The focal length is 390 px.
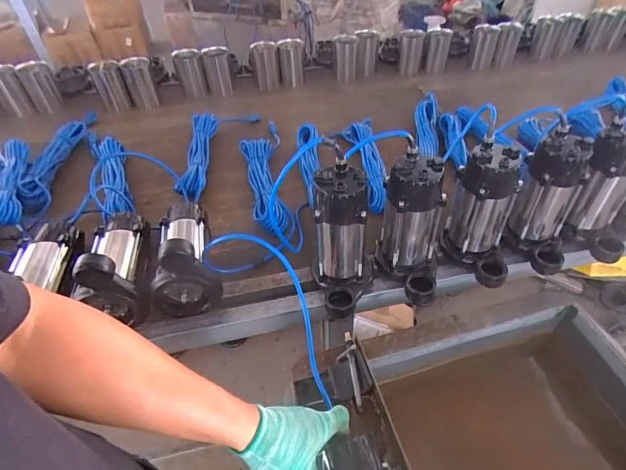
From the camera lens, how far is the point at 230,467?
123.1 cm

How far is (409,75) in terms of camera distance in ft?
4.45

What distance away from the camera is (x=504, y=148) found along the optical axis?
67.8 cm

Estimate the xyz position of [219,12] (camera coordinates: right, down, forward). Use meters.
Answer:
(-0.515, -1.232, 2.275)

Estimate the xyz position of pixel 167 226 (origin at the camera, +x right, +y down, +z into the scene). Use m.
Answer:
(-0.290, -0.016, 0.807)

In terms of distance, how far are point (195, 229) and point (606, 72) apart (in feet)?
5.48

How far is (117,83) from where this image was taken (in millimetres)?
1200

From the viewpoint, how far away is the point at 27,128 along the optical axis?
1.26 meters

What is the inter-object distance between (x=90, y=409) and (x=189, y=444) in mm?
927

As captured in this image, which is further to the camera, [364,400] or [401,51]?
[401,51]

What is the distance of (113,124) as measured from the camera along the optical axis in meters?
1.25

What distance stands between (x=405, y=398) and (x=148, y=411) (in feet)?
1.68

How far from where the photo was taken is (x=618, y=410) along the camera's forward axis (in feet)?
2.31

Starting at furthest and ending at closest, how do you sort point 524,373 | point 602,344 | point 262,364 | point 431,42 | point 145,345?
point 262,364 > point 431,42 > point 524,373 > point 602,344 > point 145,345

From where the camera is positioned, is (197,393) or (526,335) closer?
(197,393)

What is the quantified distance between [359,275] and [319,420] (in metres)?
0.32

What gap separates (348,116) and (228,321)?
2.978 feet

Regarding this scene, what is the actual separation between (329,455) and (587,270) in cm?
140.5

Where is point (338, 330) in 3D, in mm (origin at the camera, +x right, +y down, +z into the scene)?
(54, 198, 803)

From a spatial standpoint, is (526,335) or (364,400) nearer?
(364,400)

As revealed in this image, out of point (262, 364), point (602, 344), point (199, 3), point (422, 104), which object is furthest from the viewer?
point (199, 3)

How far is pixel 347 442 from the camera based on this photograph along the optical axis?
48.8 centimetres

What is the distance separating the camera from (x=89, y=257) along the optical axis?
2.054ft
